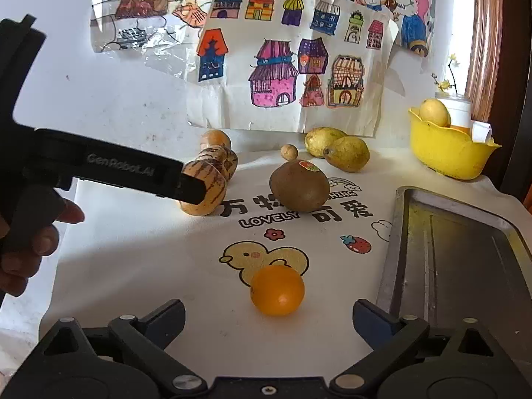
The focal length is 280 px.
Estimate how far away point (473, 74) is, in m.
0.419
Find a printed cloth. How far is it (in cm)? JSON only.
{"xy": [125, 240], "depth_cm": 23.5}
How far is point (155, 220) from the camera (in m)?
0.263
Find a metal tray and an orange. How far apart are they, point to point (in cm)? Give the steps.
Metal tray: at (470, 262), depth ≈ 24.4 cm
Orange: at (277, 290), depth ≈ 17.1 cm
Offset across the image ≈ 21.4 cm
Depth offset = 24.4 - 17.1 = 7.3 cm
Total distance = √(offset across the image² + depth offset²) = √(21.4² + 7.3²) = 22.6 cm
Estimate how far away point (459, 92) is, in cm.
46.7
